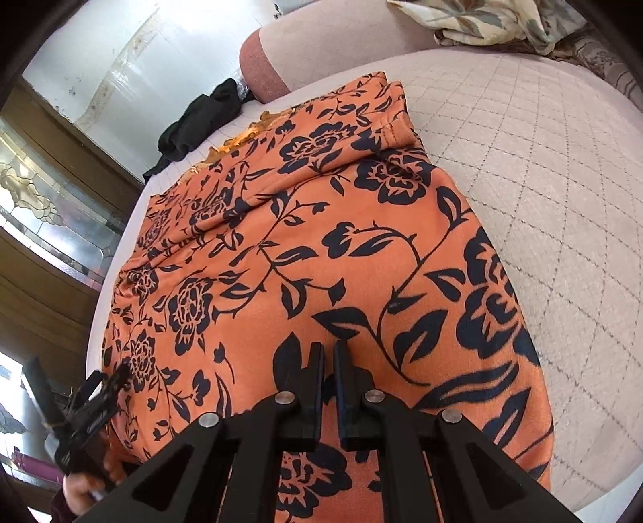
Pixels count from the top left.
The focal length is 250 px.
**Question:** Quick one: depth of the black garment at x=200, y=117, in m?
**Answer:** That's 0.454 m.

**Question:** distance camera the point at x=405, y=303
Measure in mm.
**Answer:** About 116 mm.

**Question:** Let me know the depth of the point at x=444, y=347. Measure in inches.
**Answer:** The camera is 3.8 in from the point at x=444, y=347.

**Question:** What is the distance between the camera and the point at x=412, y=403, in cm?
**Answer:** Estimated at 9.4 cm.

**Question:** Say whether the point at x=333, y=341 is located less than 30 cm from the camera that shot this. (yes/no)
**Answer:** Yes.

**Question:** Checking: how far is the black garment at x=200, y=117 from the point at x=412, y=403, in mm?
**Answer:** It comes to 682 mm.

